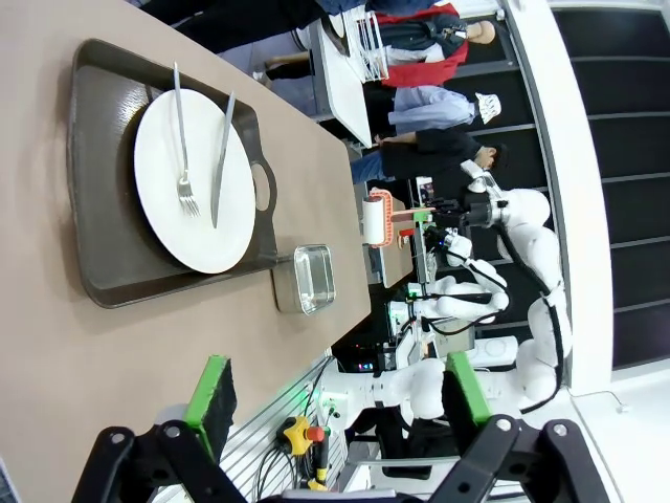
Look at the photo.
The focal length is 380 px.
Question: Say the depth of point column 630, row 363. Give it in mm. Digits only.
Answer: 3881

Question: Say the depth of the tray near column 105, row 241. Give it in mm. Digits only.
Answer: 346

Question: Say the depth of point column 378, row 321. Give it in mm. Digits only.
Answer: 2095

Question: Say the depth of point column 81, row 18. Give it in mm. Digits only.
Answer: 304

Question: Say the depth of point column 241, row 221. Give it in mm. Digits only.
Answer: 572

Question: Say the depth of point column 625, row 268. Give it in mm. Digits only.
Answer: 3803

